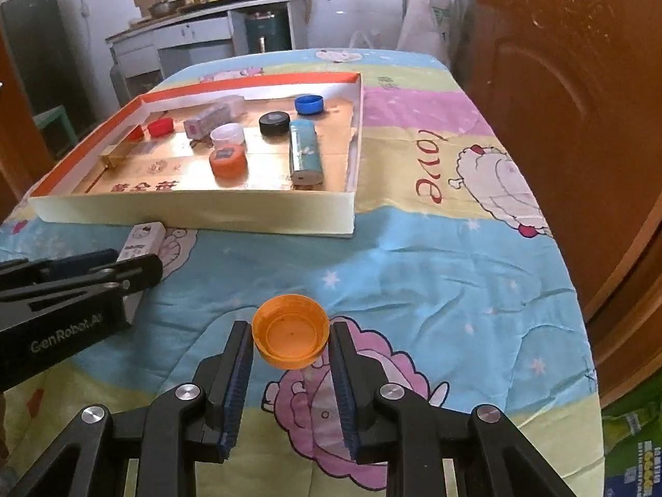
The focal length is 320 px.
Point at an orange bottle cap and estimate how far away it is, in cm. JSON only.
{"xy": [291, 339], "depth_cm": 12.3}
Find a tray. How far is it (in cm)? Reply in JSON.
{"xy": [195, 214], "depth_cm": 20.0}
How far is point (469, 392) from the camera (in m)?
0.117
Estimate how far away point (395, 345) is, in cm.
13.9
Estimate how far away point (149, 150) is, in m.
0.300
